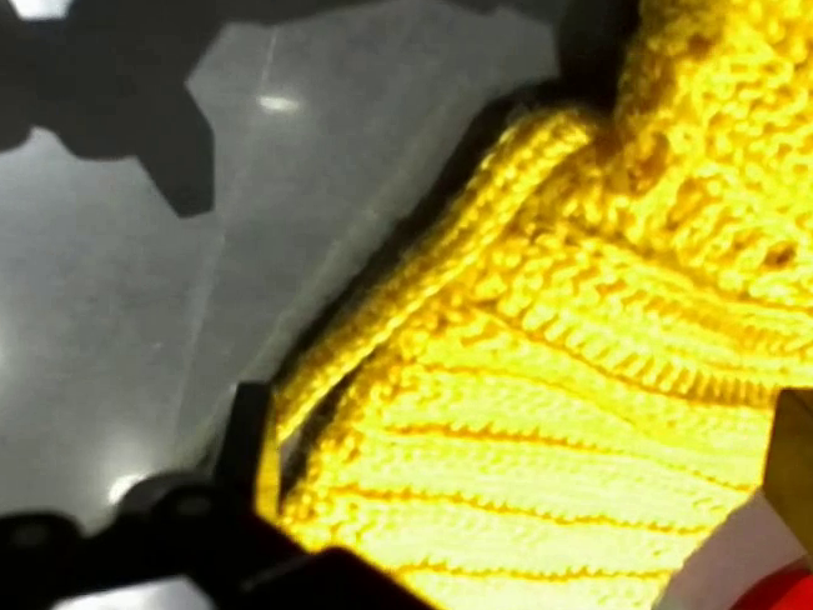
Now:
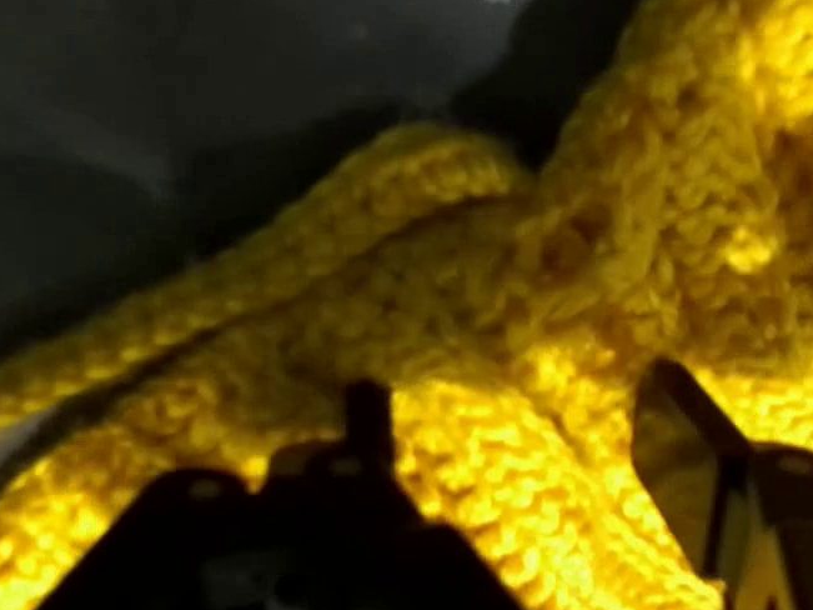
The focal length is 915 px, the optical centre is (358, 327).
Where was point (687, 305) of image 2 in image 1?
[750, 157]
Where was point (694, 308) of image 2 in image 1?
[758, 157]
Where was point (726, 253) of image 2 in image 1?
[765, 115]
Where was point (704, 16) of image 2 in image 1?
out of view
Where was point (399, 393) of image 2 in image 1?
[562, 289]
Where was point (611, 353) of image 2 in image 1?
[699, 210]
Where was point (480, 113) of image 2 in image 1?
[559, 89]
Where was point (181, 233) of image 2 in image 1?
[396, 237]
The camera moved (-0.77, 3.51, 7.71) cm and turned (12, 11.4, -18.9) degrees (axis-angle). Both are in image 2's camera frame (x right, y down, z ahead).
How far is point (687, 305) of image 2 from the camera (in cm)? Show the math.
In image 1: (750, 157)
Lens distortion: small
Without the rotation = (750, 157) rotated by (-12, -11.4, 18.9) degrees = (551, 450)
Shift in y = 450 - 305 = 145 px
Pixels from centre = 450 - 327 = 123 px
Depth = (focal length · move down - pixels from centre · move ahead) / shift = (915 · 3.51 - 123 · 7.71) / 145 = (3211.65 - 948.33) / 145 = 2263.32 / 145 = 15.6 cm
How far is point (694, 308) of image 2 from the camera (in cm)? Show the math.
In image 1: (758, 157)
Lens distortion: small
Without the rotation = (758, 157) rotated by (-12, -11.4, 18.9) degrees = (558, 453)
Shift in y = 453 - 308 = 145 px
Pixels from centre = 453 - 327 = 126 px
Depth = (focal length · move down - pixels from centre · move ahead) / shift = (915 · 3.51 - 126 · 7.71) / 145 = (3211.65 - 971.46) / 145 = 2240.19 / 145 = 15.4 cm
